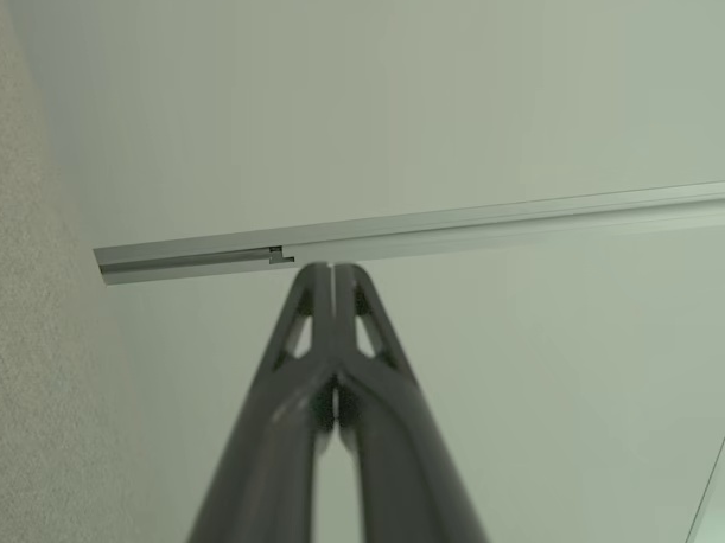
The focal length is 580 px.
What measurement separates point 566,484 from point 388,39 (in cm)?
89.0

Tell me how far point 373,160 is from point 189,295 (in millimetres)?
318

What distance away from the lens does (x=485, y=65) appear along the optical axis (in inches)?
26.50

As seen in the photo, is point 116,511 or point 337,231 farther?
point 337,231

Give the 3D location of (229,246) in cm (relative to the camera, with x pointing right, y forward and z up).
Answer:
(-17.7, 77.2, 3.4)

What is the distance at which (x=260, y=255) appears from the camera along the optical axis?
0.798 metres

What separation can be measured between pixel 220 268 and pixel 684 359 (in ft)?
2.490

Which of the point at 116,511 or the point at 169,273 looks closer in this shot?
the point at 116,511

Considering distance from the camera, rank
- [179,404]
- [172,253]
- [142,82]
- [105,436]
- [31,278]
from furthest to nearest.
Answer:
[179,404] > [172,253] > [142,82] > [105,436] > [31,278]

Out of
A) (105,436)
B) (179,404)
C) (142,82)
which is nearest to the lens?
(105,436)

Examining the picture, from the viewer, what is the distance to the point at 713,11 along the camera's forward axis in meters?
0.665

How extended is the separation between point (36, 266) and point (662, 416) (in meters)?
1.046

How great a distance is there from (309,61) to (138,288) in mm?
389

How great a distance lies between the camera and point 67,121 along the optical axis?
645 millimetres

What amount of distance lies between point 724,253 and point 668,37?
0.350m

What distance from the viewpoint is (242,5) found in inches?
23.76

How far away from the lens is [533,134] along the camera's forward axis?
0.730 metres

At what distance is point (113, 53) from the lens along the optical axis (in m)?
0.614

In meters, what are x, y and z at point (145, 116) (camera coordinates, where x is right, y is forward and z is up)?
(-0.252, 0.659, 0.180)

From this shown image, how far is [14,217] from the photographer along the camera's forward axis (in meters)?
0.301

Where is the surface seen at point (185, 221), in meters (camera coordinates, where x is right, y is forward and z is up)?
(-0.229, 0.745, 0.065)

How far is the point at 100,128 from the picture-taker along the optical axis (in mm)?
657

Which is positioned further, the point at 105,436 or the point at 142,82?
the point at 142,82
